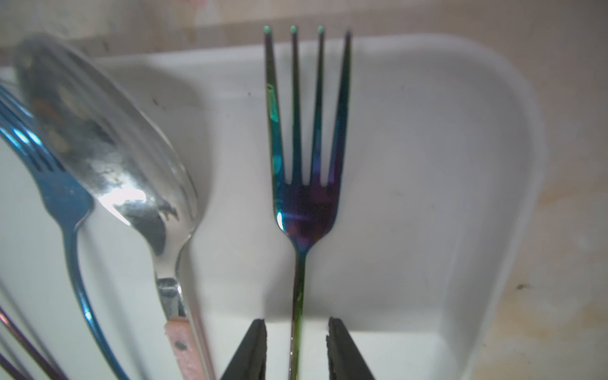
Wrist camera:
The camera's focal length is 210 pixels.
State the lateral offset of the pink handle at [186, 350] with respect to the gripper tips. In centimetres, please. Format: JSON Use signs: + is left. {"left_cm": 6.1}
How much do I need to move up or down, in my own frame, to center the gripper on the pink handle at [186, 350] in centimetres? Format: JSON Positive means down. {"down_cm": 2.2}
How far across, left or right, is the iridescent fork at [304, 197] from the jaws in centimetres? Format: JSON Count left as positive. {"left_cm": 0.4}
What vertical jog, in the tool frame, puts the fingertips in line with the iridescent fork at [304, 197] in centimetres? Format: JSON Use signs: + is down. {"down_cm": -5.4}
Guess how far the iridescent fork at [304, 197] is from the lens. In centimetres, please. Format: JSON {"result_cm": 7.5}
